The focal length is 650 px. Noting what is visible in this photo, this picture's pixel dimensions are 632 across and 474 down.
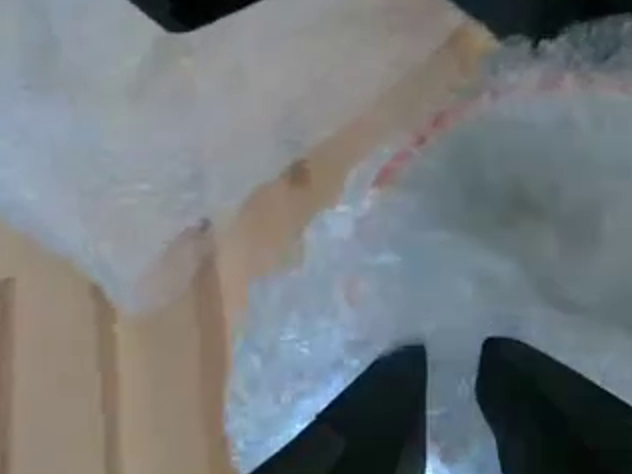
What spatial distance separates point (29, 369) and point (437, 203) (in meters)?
0.205

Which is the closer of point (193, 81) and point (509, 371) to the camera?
point (509, 371)

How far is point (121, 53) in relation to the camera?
0.341 m

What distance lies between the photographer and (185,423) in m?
0.243

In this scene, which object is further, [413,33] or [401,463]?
[413,33]

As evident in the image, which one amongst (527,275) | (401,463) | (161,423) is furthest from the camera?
(161,423)

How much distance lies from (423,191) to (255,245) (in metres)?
0.144

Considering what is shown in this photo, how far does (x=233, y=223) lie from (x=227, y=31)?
0.109 m

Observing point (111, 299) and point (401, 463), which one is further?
point (111, 299)

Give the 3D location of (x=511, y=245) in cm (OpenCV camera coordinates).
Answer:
(3.9, 0.2, 12.7)

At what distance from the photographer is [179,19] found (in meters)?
0.184

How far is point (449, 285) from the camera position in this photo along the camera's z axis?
0.411 feet

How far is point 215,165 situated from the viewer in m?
0.294

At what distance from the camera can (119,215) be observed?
29.5 centimetres

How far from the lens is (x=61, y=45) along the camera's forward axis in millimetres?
353

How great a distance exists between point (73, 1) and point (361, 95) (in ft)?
0.578

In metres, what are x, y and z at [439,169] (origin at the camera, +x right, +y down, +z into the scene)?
(0.026, -0.014, 0.134)

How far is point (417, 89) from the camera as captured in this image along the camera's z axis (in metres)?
0.283

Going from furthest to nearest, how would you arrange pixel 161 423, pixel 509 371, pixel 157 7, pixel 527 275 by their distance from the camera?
pixel 161 423, pixel 157 7, pixel 527 275, pixel 509 371

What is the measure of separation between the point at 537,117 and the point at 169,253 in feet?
0.600

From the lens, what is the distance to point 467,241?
0.421 ft

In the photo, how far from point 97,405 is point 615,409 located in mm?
223

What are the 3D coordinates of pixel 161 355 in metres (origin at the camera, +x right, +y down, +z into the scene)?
(-0.058, 0.046, 0.258)
